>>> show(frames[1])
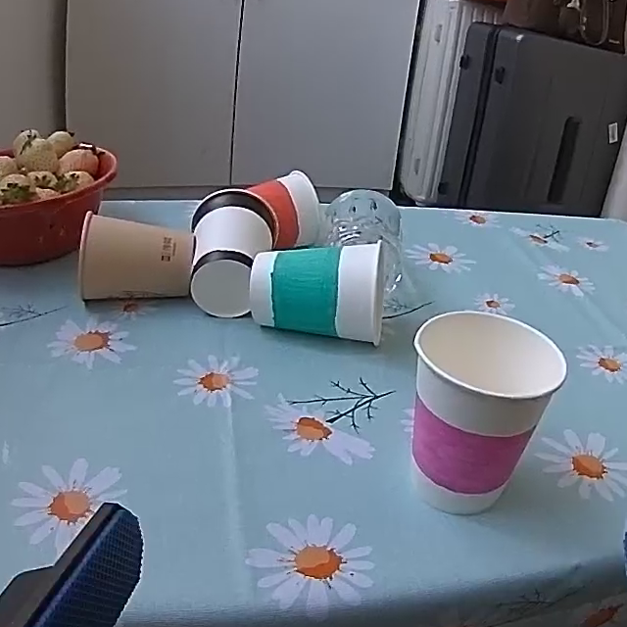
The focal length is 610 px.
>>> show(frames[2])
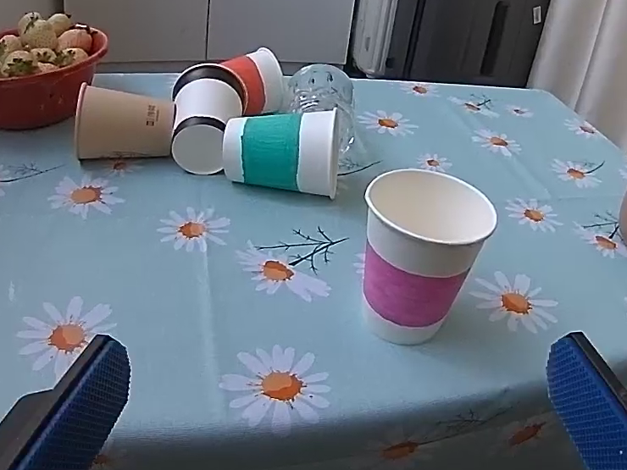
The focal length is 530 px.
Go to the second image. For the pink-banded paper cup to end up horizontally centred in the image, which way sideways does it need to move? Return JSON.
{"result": "left"}

